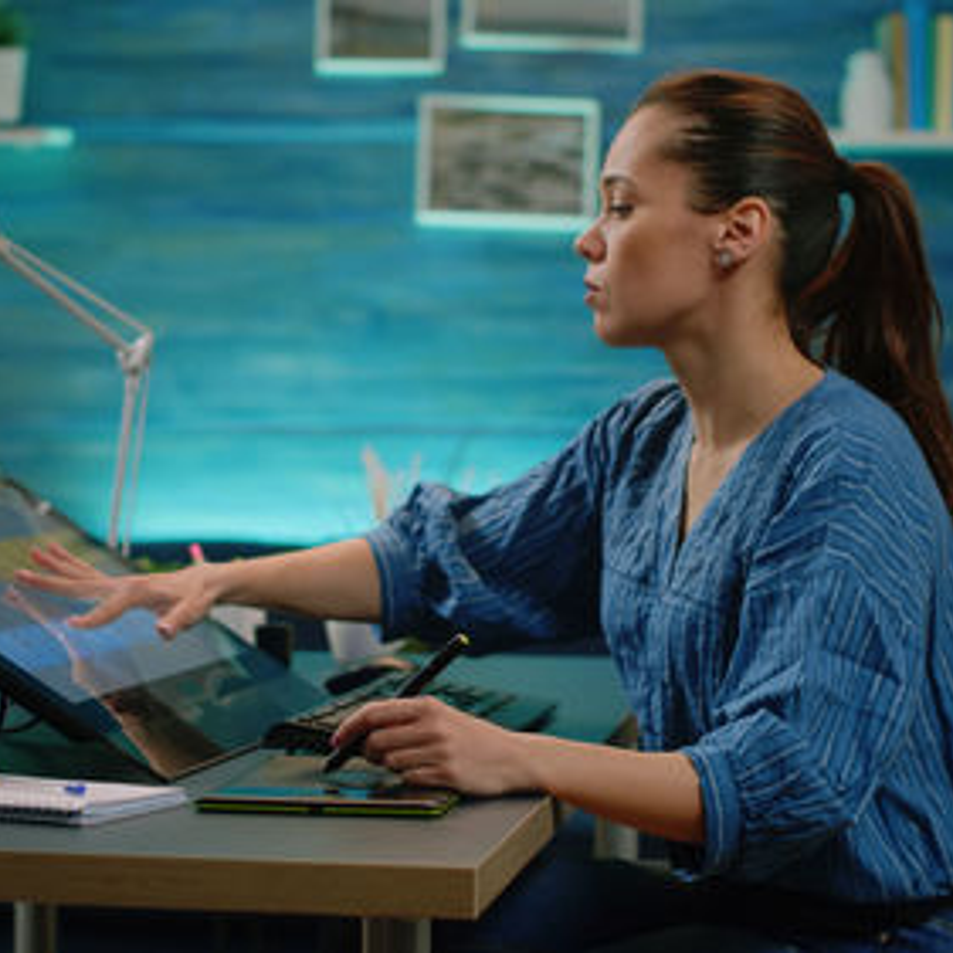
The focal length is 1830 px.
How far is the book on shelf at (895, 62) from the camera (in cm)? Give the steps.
Edge pixels: (892, 10), (898, 129)
Real size ≈ 24.4 cm
Size in the image = sqrt((898 - 892)^2 + (129 - 10)^2) = 119 px
Distance from the camera = focal length * real size / size in the image = 1830 * 24.4 / 119 = 375.2 cm
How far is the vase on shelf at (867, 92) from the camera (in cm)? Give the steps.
Edge pixels: (864, 49), (868, 137)
Real size ≈ 17.8 cm
Size in the image = sqrt((868 - 864)^2 + (137 - 49)^2) = 88 px
Distance from the camera = focal length * real size / size in the image = 1830 * 17.8 / 88 = 370.2 cm
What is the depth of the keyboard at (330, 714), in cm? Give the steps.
Edge pixels: (260, 741), (557, 709)
Real size ≈ 26.7 cm
Size in the image = sqrt((557 - 260)^2 + (741 - 709)^2) = 299 px
Distance from the camera = focal length * real size / size in the image = 1830 * 26.7 / 299 = 163.4 cm
